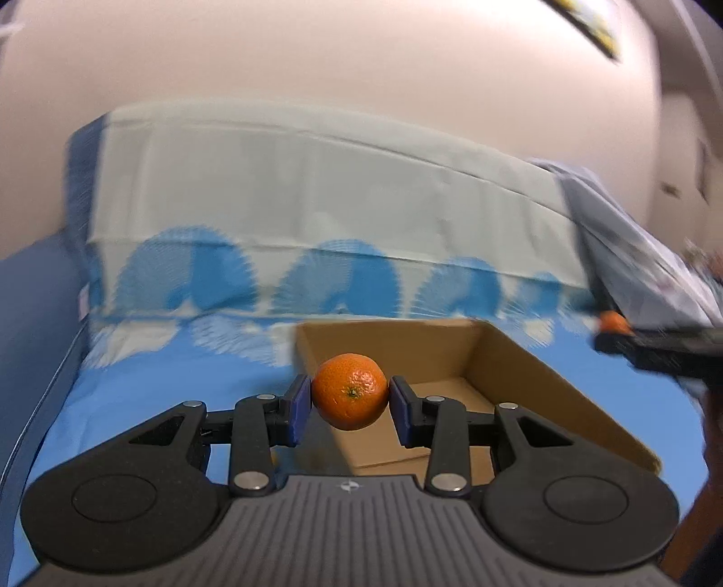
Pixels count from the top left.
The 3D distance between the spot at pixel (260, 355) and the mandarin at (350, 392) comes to 41.3 centimetres.
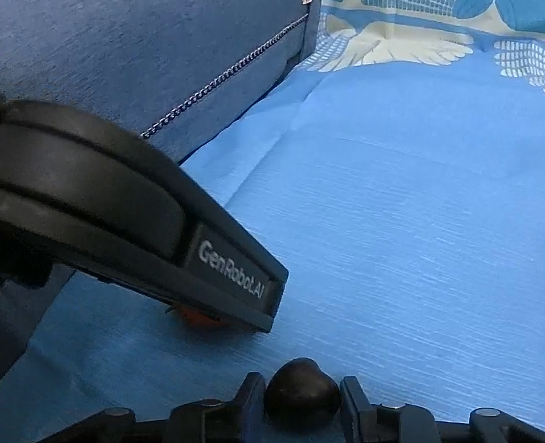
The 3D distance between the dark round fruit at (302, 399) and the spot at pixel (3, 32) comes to 23.3 centimetres.
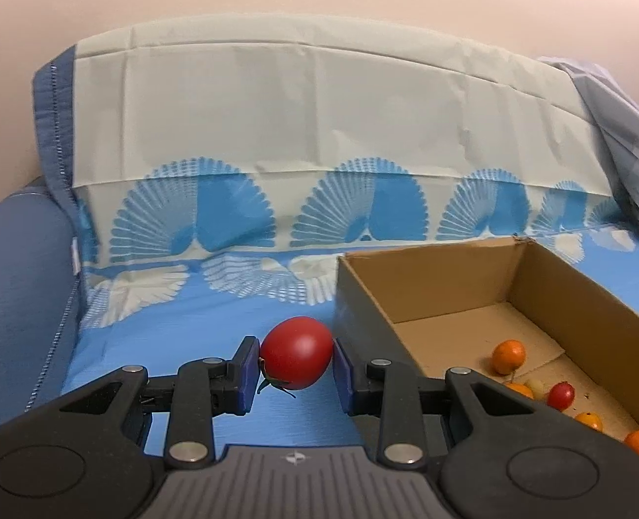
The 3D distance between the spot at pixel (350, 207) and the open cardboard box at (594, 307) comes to 42.5 centimetres.
